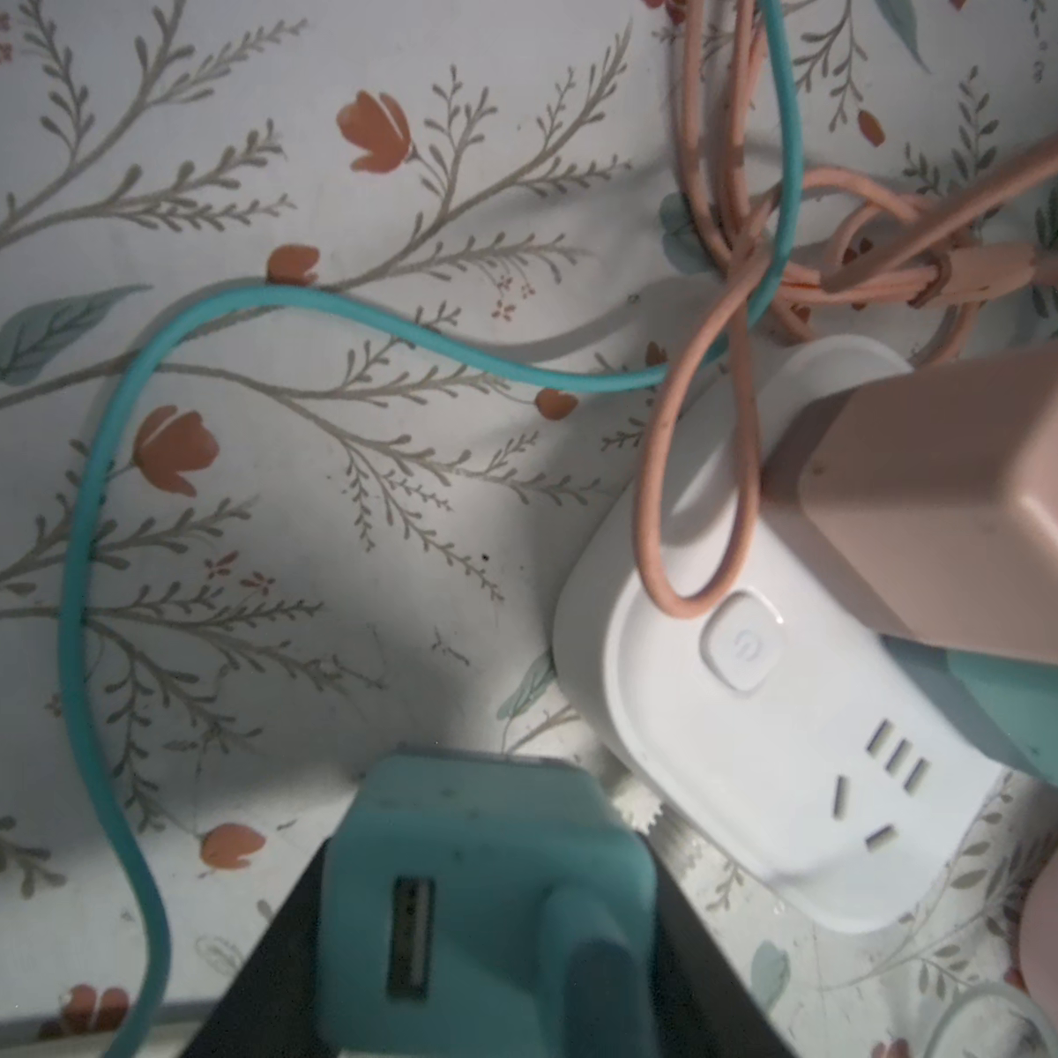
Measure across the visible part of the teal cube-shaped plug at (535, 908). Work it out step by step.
Real span ≈ 4.0 cm
Edges: (320, 899), (654, 913)
Span in the image = √((654 − 320)² + (913 − 899)²) = 334 px
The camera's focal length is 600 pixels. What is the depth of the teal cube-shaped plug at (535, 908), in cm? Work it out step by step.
Distance from the camera = focal length × real span / span in the image = 600 × 4.0 / 334 = 7.2 cm
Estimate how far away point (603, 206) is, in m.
0.139
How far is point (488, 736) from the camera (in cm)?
13.3
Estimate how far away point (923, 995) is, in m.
0.164
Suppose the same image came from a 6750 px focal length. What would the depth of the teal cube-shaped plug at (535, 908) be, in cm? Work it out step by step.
Distance from the camera = focal length × real span / span in the image = 6750 × 4.0 / 334 = 80.8 cm
